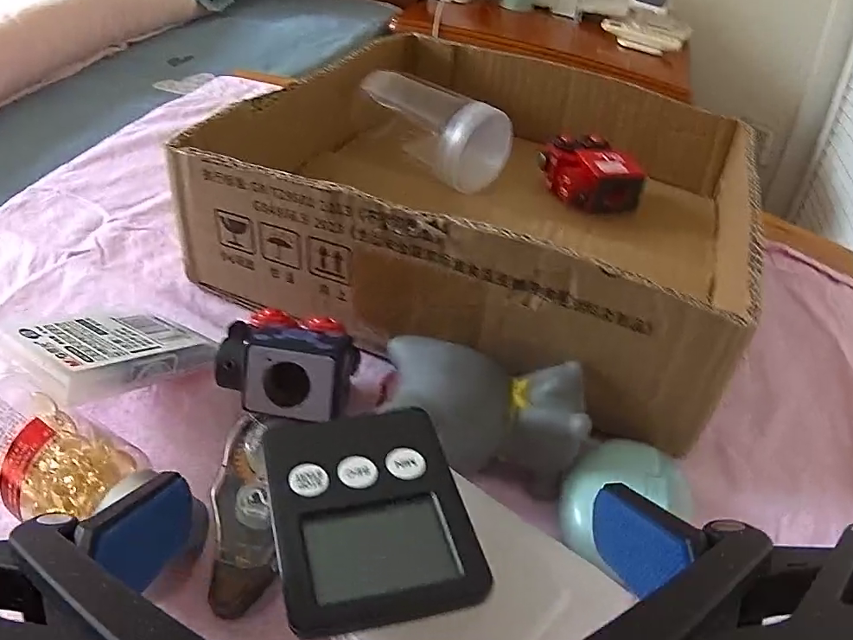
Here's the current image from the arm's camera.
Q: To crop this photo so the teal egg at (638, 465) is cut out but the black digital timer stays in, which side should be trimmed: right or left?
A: right
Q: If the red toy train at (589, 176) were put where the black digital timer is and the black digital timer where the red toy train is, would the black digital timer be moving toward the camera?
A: no
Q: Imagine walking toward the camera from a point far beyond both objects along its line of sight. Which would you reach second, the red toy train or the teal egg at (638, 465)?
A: the teal egg
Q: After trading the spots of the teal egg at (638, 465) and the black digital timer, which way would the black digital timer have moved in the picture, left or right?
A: right
